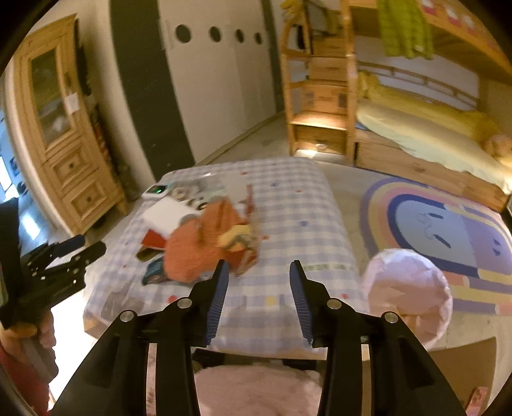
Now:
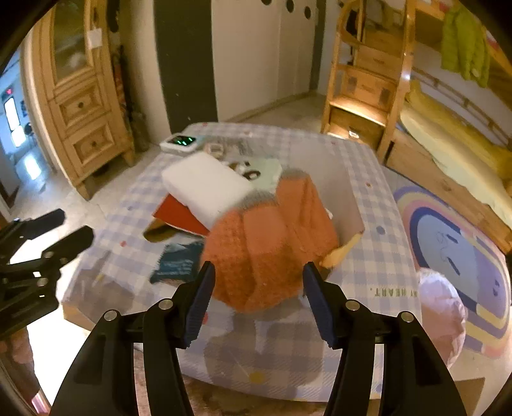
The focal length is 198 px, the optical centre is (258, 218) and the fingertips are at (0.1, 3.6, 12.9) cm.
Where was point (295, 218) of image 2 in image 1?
[212, 227]
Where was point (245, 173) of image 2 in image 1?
[199, 205]
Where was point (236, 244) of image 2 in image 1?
[177, 250]
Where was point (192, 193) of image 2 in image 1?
[160, 225]
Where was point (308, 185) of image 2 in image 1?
[225, 204]
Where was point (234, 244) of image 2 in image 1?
[176, 251]
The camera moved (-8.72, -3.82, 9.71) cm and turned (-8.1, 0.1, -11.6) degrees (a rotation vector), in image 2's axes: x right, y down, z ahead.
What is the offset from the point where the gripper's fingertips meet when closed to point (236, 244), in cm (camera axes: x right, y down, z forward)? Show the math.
Same point in image 1: (177, 250)
Lens distortion: too large to triangulate
Estimated depth ≈ 13.6 cm
Right of the camera = (x - centre x) × depth / focal length = (236 - 258) × 13.6 / 198 = -1.5 cm
Down from the camera = (y - centre y) × depth / focal length = (244 - 218) × 13.6 / 198 = 1.8 cm
From the fingertips = (right, down, depth) - fingertips = (-1.5, 1.8, 13.6) - (0.1, 3.6, 12.9) = (-1.6, -1.8, 0.7) cm
Between the fingers? maybe
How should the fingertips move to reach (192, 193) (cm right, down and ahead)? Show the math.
Same point in image 1: (160, 225)
Lens distortion: too large to triangulate
Estimated depth ≈ 20.1 cm
Right of the camera ≈ -7.0 cm
Down from the camera ≈ -2.6 cm
From the fingertips = (right, down, depth) - fingertips = (-7.0, -2.6, 20.1) - (0.1, 3.6, 12.9) = (-7.1, -6.2, 7.2) cm
Between the fingers? no
